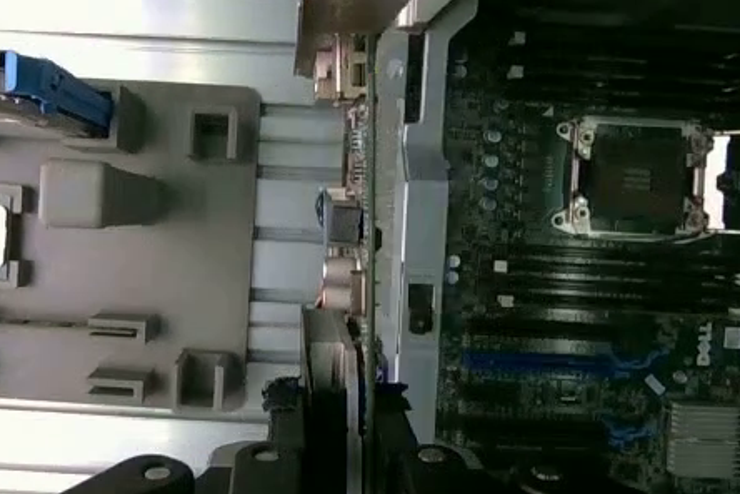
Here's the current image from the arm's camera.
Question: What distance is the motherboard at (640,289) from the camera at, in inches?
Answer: around 15.8 inches

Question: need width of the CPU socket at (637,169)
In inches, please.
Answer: around 3.3 inches

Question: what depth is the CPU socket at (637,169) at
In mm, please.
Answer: around 402 millimetres

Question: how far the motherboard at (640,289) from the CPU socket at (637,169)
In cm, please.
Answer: around 7.4 centimetres

